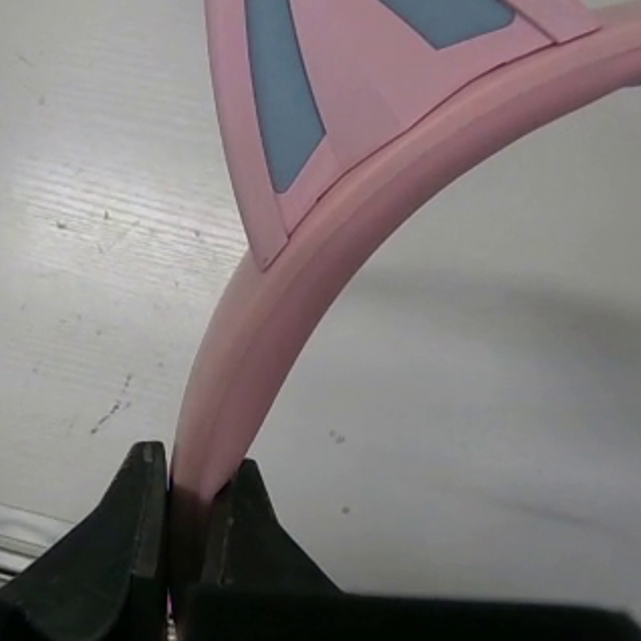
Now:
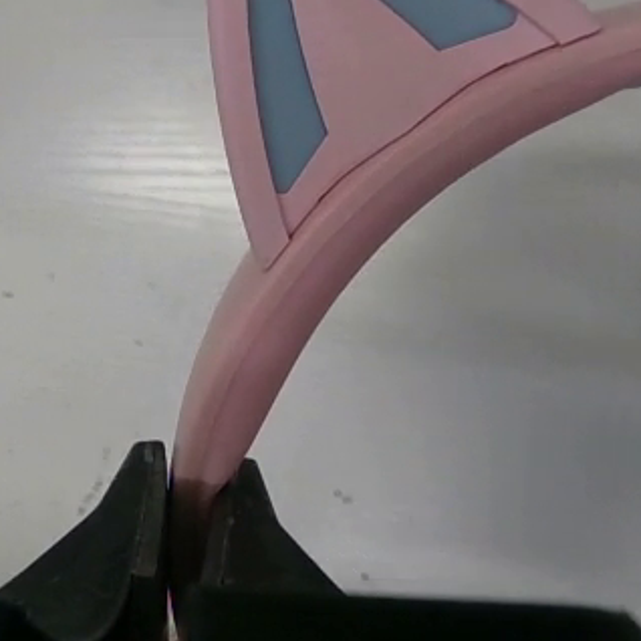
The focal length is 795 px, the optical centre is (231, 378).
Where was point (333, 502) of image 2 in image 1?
[327, 442]
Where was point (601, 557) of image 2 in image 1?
[540, 506]
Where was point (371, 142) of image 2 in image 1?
moved
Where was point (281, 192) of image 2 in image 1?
moved
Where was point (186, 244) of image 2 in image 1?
[234, 206]
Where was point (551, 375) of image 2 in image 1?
[517, 352]
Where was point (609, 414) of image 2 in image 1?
[558, 387]
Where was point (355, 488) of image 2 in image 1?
[348, 431]
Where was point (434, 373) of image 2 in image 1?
[426, 340]
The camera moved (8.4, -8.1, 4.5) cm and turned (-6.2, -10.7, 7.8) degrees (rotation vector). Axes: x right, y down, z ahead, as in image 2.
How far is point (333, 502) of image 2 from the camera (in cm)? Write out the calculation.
In image 1: (327, 442)
Lens distortion: small
Without the rotation = (327, 442) rotated by (6.2, 10.7, -7.8) degrees = (485, 332)
Parallax in y = 332 - 502 = -170 px
Pixels from centre = 332 - 378 = -46 px
Depth = (focal length * move down - pixels from centre * move ahead) / parallax = (795 * (-8.1) - (-46) * 4.5) / (-170) = (-6439.5 - (-207)) / (-170) = -6232.5 / (-170) = 36.7 cm
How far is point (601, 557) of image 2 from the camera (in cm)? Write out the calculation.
In image 1: (540, 506)
Lens distortion: small
Without the rotation = (540, 506) rotated by (6.2, 10.7, -7.8) degrees = (733, 370)
Parallax in y = 370 - 557 = -187 px
Pixels from centre = 370 - 378 = -8 px
Depth = (focal length * move down - pixels from centre * move ahead) / parallax = (795 * (-8.1) - (-8) * 4.5) / (-187) = (-6439.5 - (-36)) / (-187) = -6403.5 / (-187) = 34.2 cm
